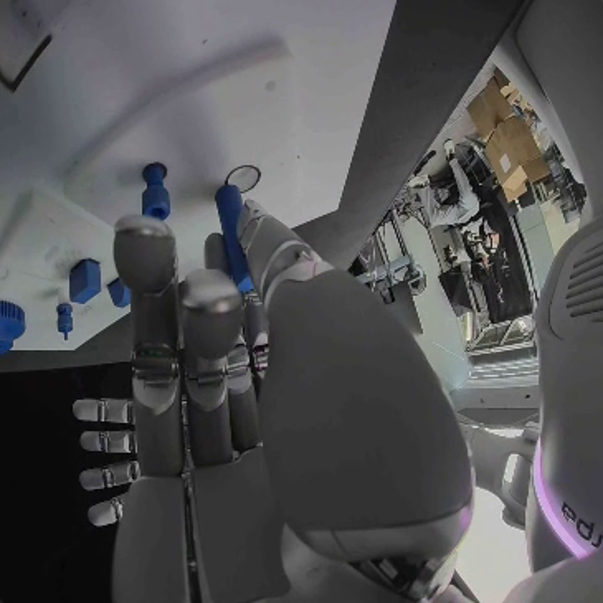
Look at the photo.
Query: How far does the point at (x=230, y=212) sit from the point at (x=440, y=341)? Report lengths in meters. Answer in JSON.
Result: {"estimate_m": 3.93}
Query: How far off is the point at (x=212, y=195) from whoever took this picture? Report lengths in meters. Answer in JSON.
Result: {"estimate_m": 0.13}
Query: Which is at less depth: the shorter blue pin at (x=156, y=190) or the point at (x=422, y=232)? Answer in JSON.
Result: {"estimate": "shorter blue pin at (x=156, y=190)"}
